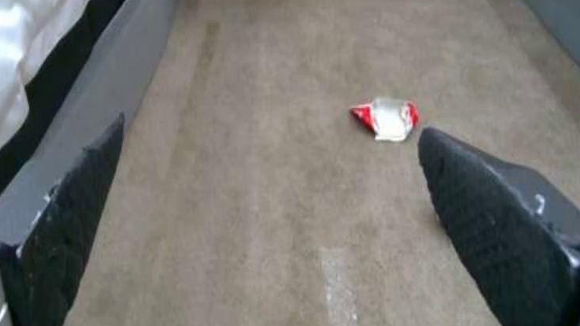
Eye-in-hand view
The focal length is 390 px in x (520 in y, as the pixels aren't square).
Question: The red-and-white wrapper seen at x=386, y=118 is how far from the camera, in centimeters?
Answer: 94.6 centimeters

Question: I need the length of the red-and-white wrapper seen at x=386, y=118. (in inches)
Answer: 5.8 inches

